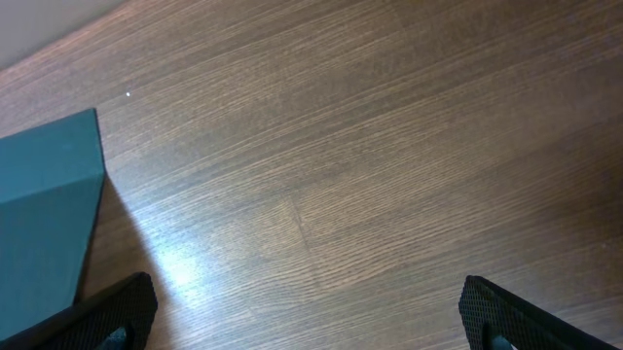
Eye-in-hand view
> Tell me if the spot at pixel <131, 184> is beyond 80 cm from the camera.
no
